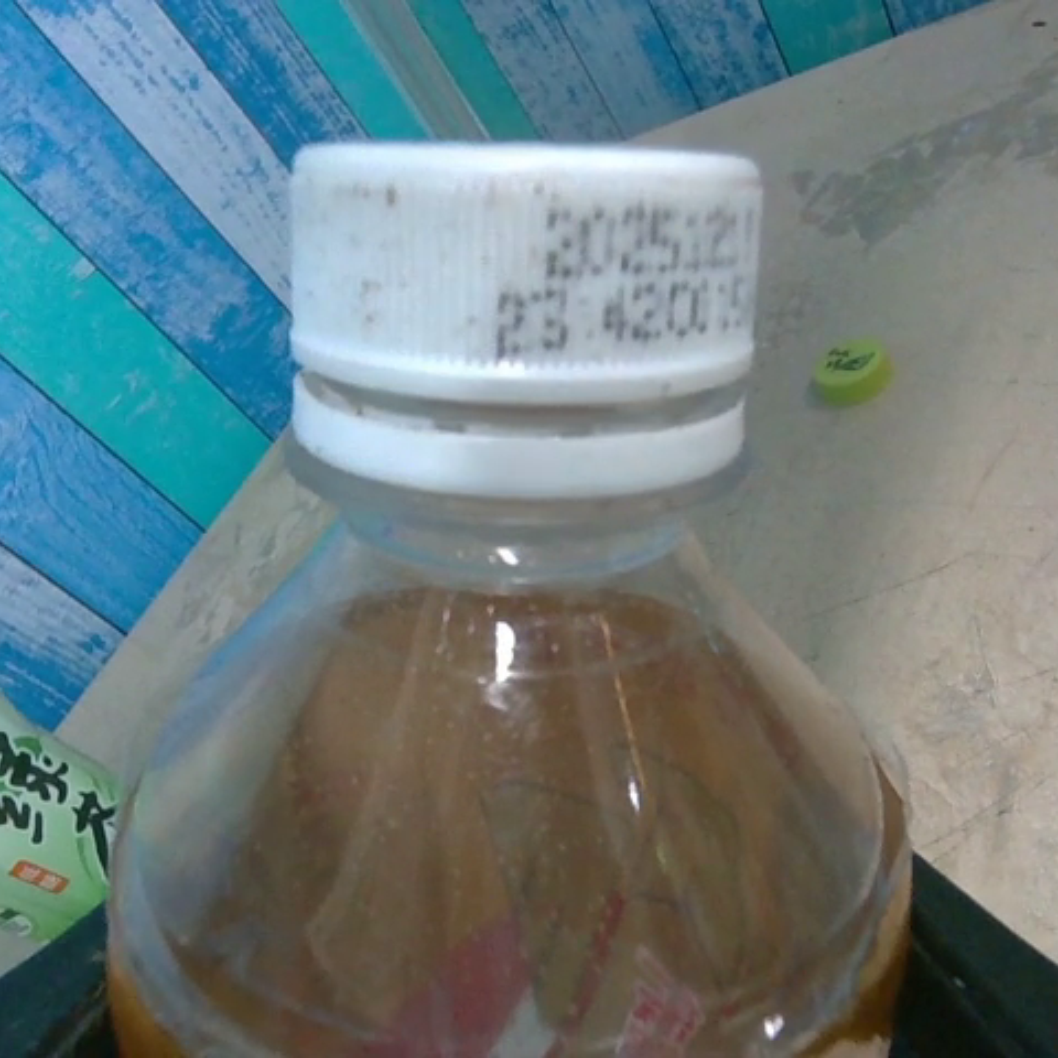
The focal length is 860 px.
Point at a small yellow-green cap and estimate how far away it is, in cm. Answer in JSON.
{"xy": [856, 369], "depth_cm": 35.2}
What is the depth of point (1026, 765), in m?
0.227
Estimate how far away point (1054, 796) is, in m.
0.218
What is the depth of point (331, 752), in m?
0.067
